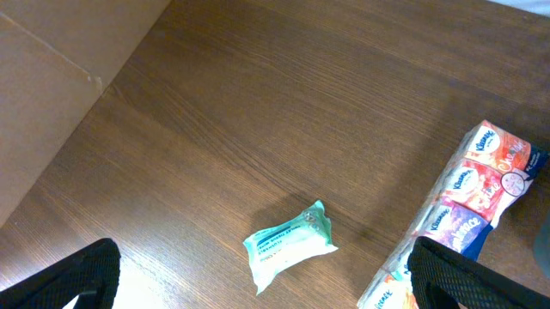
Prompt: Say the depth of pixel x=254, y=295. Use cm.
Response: 37.2 centimeters

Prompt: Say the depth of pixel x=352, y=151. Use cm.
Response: 40.2 centimeters

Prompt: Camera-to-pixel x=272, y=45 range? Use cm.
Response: 48.0 centimeters

